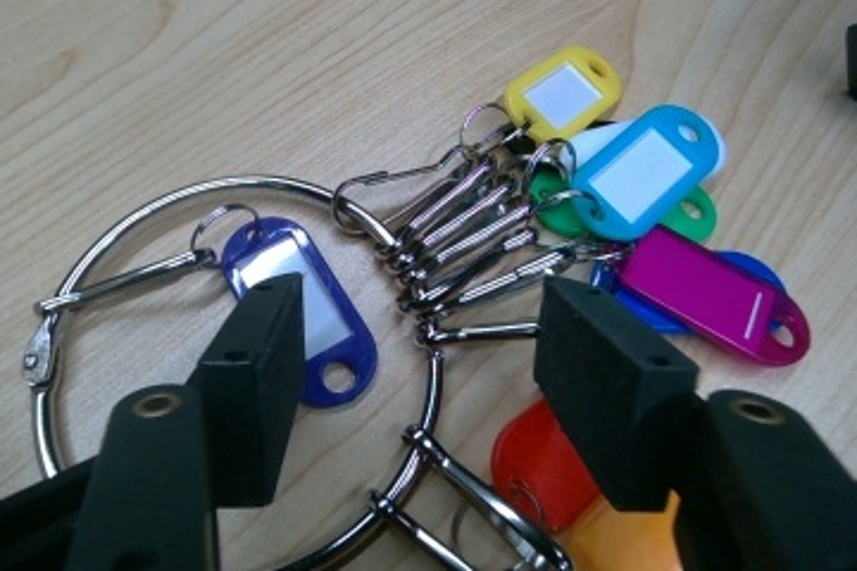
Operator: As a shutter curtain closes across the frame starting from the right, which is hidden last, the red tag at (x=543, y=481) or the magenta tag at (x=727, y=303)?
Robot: the red tag
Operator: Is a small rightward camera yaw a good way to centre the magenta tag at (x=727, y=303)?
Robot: yes
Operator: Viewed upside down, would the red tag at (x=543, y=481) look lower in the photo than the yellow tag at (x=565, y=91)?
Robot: no
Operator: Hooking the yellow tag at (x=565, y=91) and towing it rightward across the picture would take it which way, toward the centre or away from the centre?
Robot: away from the centre
